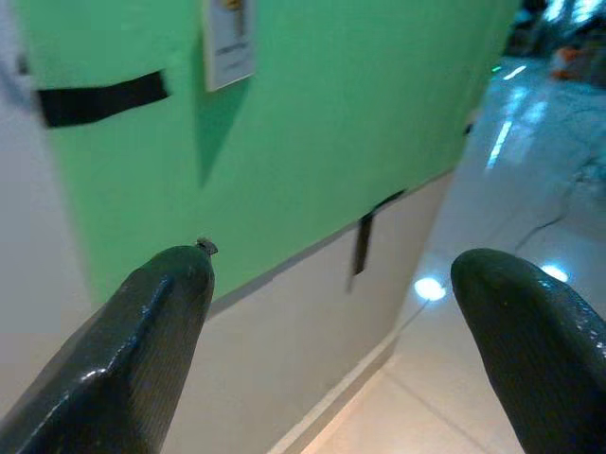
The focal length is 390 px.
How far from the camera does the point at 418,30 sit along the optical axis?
0.369 meters

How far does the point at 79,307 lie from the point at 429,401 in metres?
0.881

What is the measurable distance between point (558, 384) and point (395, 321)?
2.884 ft

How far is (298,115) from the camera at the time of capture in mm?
303

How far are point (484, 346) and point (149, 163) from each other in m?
0.205

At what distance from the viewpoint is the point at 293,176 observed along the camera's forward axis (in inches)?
13.19

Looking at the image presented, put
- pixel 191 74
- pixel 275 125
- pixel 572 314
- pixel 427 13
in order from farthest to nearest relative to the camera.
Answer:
pixel 427 13, pixel 275 125, pixel 191 74, pixel 572 314

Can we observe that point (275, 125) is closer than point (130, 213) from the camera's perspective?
No

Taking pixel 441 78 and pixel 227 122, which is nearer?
pixel 227 122

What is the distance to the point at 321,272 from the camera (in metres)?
0.481

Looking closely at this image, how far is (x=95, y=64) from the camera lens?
0.608 ft

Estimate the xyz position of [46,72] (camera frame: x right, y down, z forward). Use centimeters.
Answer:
(-11.7, -7.1, 17.4)

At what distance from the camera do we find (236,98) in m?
0.250

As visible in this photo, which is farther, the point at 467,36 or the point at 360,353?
the point at 360,353

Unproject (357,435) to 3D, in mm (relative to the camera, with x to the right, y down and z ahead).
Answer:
(110, 453, 850)

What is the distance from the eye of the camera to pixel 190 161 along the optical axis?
0.814 ft

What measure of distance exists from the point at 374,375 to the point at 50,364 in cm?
97.5

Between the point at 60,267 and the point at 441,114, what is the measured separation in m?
0.451

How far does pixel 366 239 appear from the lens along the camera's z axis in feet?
1.756

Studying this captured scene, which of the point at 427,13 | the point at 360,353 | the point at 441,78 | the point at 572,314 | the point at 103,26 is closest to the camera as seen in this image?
the point at 572,314

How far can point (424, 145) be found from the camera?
0.507 metres

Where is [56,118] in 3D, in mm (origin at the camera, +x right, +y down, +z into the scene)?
(-121, -53, 185)

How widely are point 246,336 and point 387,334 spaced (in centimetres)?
58.0
